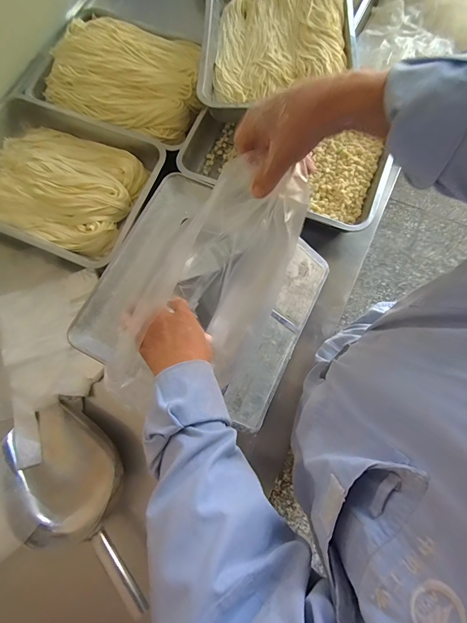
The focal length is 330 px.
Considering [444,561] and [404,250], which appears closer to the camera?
[444,561]

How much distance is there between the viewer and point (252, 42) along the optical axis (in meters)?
0.666

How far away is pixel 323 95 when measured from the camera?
0.266 m

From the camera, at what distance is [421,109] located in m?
0.248

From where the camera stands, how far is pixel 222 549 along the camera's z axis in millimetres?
238

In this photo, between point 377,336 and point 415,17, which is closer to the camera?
point 377,336

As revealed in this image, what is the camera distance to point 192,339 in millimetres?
376

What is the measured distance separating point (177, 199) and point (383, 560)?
0.529m

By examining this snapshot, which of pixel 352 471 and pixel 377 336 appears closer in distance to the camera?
pixel 352 471

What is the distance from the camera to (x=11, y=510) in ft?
1.596

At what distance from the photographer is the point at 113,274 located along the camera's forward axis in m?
0.514

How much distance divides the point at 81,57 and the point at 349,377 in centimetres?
79.4

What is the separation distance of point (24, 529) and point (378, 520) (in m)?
0.520

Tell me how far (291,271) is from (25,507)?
548 millimetres

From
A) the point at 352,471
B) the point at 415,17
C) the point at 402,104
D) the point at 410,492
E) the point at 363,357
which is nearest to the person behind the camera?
the point at 410,492

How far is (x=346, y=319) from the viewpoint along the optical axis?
141.5 centimetres

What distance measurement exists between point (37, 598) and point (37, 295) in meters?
0.524

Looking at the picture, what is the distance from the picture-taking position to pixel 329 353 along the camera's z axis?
1.652 feet

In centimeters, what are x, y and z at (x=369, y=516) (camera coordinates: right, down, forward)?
(8.3, 12.6, 20.7)

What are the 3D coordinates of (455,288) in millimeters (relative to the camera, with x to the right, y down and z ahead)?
(177, -18, 267)

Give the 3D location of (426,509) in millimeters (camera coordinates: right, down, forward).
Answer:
(104, 107, 183)

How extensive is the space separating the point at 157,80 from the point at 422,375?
0.718 meters

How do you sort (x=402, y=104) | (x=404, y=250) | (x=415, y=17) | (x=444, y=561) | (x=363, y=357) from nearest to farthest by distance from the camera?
1. (x=444, y=561)
2. (x=402, y=104)
3. (x=363, y=357)
4. (x=415, y=17)
5. (x=404, y=250)
